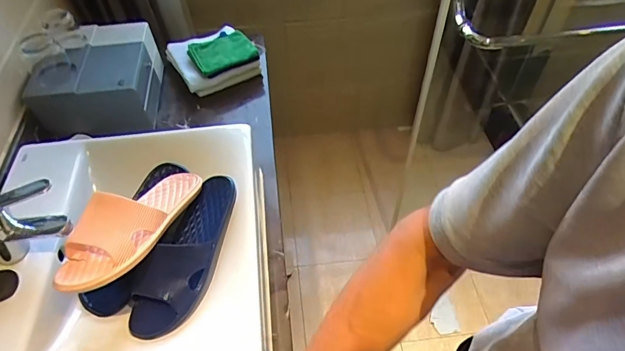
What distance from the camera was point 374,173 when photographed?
162.3 cm

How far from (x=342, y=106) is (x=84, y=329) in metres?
1.216

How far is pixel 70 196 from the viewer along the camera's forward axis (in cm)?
68.5

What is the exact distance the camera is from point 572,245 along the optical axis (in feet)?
0.818

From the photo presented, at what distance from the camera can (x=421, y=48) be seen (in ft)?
4.241

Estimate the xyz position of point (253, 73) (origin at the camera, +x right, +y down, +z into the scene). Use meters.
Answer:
(-0.134, -0.231, 0.948)

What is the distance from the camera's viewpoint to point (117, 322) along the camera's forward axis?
64.5cm

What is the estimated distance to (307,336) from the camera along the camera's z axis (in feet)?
4.392

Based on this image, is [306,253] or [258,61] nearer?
[258,61]

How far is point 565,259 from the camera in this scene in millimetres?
255

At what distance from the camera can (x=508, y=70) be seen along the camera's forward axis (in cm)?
143.4

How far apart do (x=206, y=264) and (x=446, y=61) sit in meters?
1.030

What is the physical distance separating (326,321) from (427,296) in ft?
0.323

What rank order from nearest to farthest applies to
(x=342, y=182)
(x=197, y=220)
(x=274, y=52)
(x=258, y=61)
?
(x=197, y=220)
(x=258, y=61)
(x=274, y=52)
(x=342, y=182)

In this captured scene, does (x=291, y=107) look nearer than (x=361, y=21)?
No

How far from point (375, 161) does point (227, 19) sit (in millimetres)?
752

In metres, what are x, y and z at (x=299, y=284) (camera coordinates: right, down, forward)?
(-0.042, 0.361, 1.388)

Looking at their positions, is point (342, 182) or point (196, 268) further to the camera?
point (342, 182)

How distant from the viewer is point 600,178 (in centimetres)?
21.9

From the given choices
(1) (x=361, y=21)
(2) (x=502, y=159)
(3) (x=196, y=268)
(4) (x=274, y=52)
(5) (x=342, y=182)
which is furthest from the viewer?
(5) (x=342, y=182)

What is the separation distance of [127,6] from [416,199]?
1.195 m

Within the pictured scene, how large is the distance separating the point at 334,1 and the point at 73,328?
3.019 ft

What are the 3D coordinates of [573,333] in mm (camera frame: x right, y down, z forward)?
(155, 94, 249)
